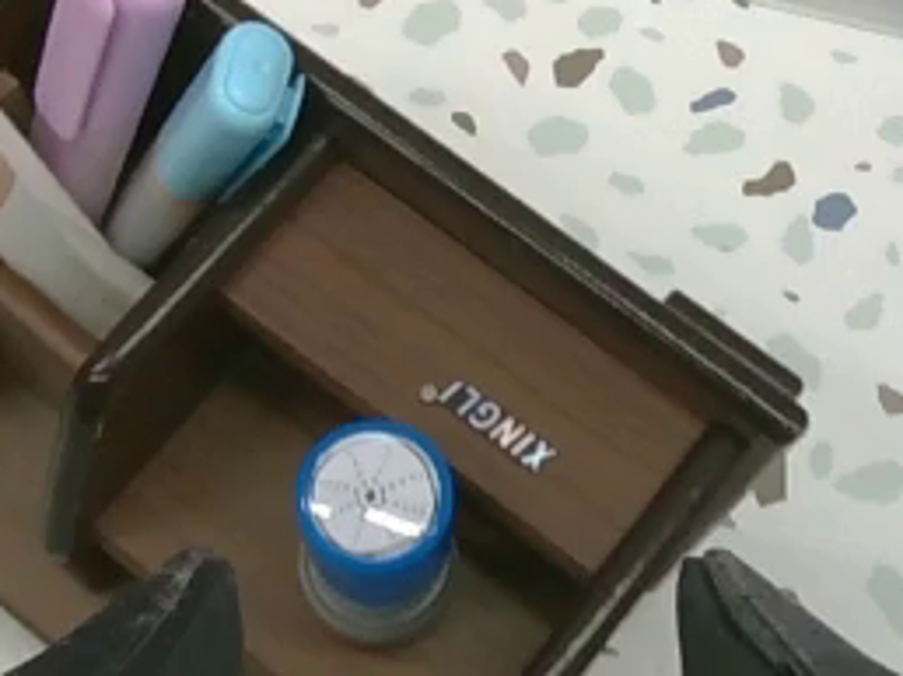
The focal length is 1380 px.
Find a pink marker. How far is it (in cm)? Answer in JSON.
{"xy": [113, 19], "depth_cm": 26.5}
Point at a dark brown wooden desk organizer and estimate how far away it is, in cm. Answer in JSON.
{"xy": [372, 274], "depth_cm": 27.7}
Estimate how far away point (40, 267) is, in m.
0.28
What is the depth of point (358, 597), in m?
0.25
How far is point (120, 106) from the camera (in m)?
0.28
